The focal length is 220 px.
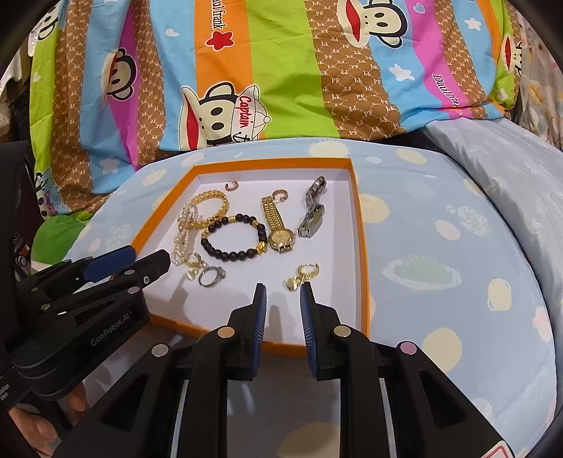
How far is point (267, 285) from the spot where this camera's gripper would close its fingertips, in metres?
0.041

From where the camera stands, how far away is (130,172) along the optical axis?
0.498m

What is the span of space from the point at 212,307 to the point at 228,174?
18.0 cm

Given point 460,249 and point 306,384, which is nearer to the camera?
point 306,384

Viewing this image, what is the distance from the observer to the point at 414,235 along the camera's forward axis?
7.10 inches

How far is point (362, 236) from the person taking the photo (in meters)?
0.152

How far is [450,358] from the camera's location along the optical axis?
0.100 m

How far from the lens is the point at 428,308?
0.131 m

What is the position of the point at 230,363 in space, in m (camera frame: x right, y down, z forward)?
(-0.018, 0.044, 0.066)

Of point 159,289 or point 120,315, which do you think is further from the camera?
point 159,289

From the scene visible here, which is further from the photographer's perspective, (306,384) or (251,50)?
(251,50)

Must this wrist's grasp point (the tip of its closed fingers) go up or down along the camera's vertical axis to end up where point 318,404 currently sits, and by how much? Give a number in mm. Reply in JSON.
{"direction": "down", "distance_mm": 64}

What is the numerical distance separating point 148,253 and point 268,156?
0.221 meters

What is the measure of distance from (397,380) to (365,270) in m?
0.080

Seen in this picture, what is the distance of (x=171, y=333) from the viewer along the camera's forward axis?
143mm

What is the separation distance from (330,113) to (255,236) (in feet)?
1.137

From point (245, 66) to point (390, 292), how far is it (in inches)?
20.11

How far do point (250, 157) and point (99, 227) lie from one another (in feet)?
0.936

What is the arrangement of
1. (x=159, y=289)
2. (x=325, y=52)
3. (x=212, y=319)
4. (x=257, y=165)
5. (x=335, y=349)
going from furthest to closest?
(x=325, y=52), (x=257, y=165), (x=159, y=289), (x=212, y=319), (x=335, y=349)

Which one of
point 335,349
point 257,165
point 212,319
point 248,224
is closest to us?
point 335,349

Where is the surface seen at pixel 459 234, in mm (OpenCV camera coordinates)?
(182, -3, 171)

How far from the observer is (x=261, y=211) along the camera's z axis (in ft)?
0.759

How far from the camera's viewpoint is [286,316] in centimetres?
14.7

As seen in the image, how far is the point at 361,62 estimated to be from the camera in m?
0.349

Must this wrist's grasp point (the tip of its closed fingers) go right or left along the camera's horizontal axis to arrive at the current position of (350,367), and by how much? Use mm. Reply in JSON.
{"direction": "right", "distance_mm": 21}

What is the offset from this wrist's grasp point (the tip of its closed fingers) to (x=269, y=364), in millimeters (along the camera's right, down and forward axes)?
(-10, 45, -5)

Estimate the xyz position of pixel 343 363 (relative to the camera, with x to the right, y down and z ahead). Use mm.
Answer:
(21, 45, 66)
